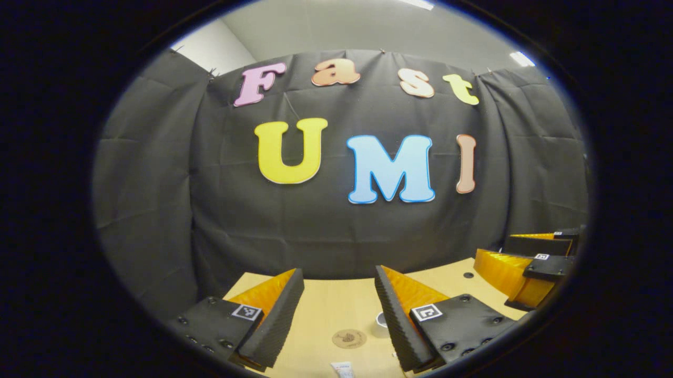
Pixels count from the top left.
In this image, the depth of the point at (x=301, y=188) is roughly 679 millimetres.
The depth of the point at (x=278, y=234) is 704 millimetres.
From the lens, the point at (x=420, y=233) is about 674 millimetres away.
In camera coordinates, the point at (x=292, y=208) has a depth of 688 millimetres.
The camera sees the point at (x=445, y=285) at a depth of 474 millimetres.
The distance between the lens and the point at (x=379, y=176) is 653 millimetres.
The point at (x=408, y=103) has a depth from the camera of 635 millimetres.
